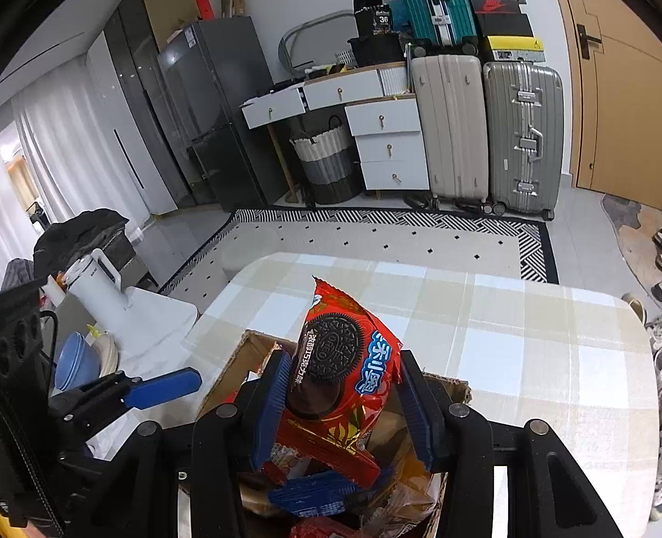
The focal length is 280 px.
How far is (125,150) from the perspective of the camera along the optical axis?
8.168ft

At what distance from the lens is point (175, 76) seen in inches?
62.92

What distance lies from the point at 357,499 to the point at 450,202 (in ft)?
5.38

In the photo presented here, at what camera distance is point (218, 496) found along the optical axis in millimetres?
42

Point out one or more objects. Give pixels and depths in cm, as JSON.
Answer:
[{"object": "box", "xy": [233, 366], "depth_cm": 23.8}, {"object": "kettle", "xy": [101, 288], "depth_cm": 76.3}, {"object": "red Oreo pack", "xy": [343, 352], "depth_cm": 11.1}]

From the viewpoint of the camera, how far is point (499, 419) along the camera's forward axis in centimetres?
21.8

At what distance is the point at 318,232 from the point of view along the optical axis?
165.8 cm

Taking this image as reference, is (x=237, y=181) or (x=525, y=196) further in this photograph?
(x=237, y=181)

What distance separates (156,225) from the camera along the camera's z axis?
9.976 feet

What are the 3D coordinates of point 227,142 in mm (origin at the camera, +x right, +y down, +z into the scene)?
(-786, -972, 1867)

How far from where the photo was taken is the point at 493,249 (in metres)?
1.16

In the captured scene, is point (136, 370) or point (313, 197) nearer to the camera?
point (136, 370)

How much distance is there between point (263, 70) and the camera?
1776 millimetres

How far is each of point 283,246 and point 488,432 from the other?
1.64 m

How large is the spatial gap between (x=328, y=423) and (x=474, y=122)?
145.5 centimetres

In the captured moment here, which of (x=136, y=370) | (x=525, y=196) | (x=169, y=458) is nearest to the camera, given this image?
(x=169, y=458)

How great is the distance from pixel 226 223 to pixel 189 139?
2.893 feet

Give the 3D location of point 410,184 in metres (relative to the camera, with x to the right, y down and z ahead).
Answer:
(0.461, -0.502, 1.548)
